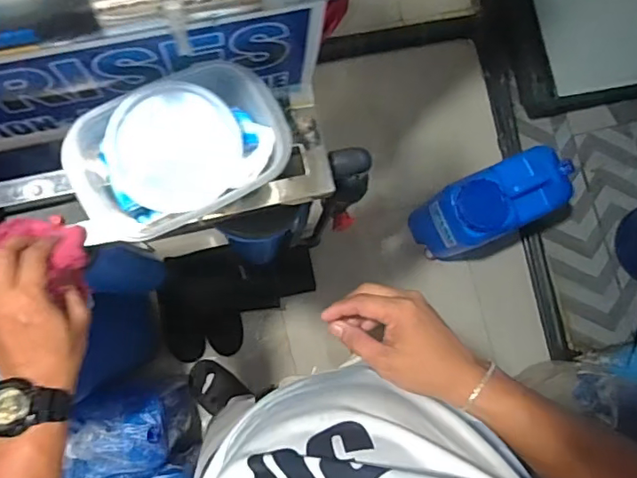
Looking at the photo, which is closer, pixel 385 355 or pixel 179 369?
pixel 385 355

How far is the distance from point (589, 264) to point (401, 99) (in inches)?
31.77

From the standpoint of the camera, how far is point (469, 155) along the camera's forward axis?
1694mm

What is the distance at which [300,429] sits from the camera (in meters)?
0.459

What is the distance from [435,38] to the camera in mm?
1726

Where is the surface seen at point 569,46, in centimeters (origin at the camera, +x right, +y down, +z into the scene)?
(86.4, -65.9, 185.0)

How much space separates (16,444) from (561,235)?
1652 mm

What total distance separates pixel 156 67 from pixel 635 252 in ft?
5.542

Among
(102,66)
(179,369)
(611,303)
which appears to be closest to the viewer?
(102,66)

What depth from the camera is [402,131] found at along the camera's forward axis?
1766 mm

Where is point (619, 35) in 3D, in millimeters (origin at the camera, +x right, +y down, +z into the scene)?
(1003, -677, 1794)

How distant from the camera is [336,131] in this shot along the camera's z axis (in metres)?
1.925

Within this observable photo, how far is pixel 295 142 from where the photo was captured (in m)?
0.578

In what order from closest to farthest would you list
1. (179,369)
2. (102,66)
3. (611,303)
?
(102,66), (179,369), (611,303)

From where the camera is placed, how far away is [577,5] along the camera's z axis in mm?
1819

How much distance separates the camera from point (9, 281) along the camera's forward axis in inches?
18.54

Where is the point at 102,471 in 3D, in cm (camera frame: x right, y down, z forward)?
(-46.3, 49.9, 112.6)

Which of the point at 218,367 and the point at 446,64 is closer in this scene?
the point at 218,367

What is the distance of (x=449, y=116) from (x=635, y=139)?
26.87 inches

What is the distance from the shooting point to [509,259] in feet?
5.509

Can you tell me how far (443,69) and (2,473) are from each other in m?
1.590

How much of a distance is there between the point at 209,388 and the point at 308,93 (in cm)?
110.2

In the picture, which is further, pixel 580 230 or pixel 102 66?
pixel 580 230
